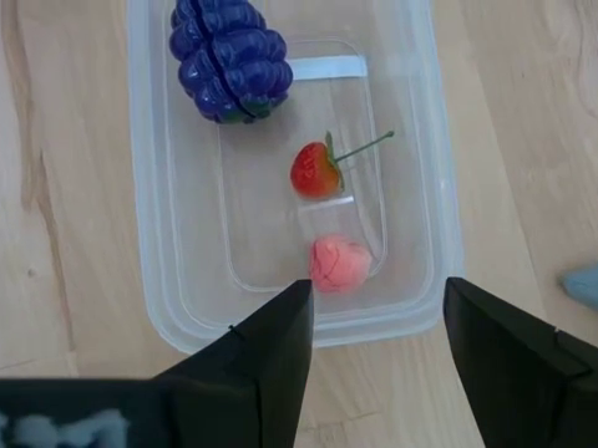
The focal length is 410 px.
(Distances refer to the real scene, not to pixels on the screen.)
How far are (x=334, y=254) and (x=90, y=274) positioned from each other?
122mm

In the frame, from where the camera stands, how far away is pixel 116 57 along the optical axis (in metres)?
0.221

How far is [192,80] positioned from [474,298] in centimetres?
14.5

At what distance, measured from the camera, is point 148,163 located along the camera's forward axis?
213 mm

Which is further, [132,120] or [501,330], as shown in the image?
[132,120]

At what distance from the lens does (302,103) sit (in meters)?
0.213

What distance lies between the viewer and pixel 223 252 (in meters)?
0.206

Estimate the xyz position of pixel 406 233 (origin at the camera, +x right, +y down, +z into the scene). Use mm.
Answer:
(55, 5, 202)

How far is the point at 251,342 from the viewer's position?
0.230 ft

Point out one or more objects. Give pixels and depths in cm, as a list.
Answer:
- red strawberry [317,168]: 18.8 cm

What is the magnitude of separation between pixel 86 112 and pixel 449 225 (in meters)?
0.195

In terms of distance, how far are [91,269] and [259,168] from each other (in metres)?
0.096

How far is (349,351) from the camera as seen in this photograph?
7.77 inches

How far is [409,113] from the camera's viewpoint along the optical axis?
0.209m

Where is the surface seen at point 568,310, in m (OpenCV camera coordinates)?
(0.138, 0.044, 0.193)

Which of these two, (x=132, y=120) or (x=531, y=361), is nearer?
(x=531, y=361)

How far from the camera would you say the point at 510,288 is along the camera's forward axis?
19.6 centimetres

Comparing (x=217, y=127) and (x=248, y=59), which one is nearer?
(x=248, y=59)
